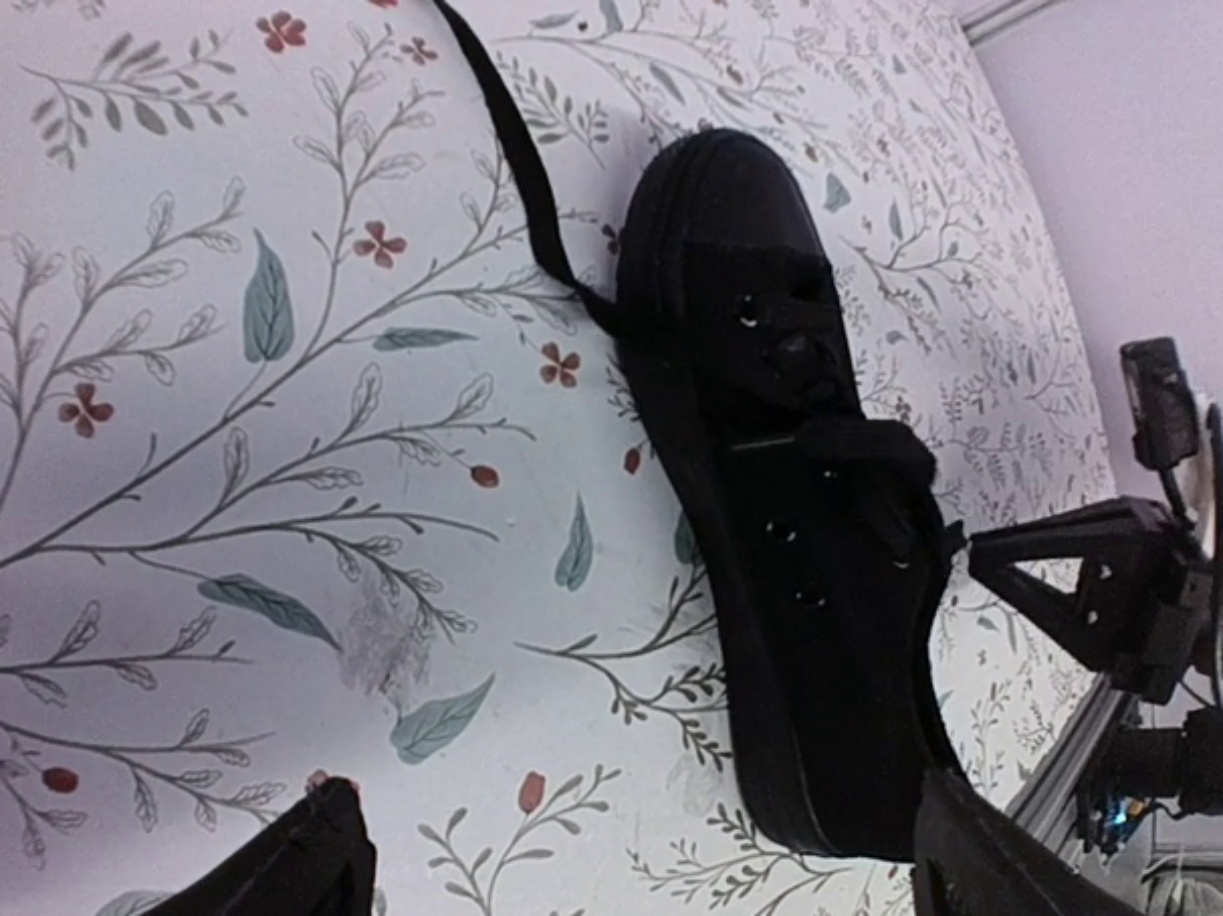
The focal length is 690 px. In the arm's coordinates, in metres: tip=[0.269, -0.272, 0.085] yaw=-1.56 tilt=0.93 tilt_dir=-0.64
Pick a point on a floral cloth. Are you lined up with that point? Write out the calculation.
Floral cloth: at (338, 509)
Going straight down, the gripper lands at: (436, 750)
Offset right in the image ≈ -0.027 m
Offset up in the image ≈ 0.057 m
Image right, in the arm's axes = (cos(yaw), sin(yaw)) = (cos(-1.56), sin(-1.56)) = (0.011, -1.000)
Image up, in the arm's axes = (-sin(yaw), cos(yaw)) = (1.000, 0.011)
Move = offset right × image right + offset up × image up = -0.027 × (0.011, -1.000) + 0.057 × (1.000, 0.011) = (0.057, 0.028) m
Goal = tip + move = (0.269, -0.272) + (0.057, 0.028) = (0.326, -0.244) m
Distance to move = √(0.057² + 0.028²) = 0.064 m
Lined up (within 0.02 m)? 0.064 ≥ 0.02, so no
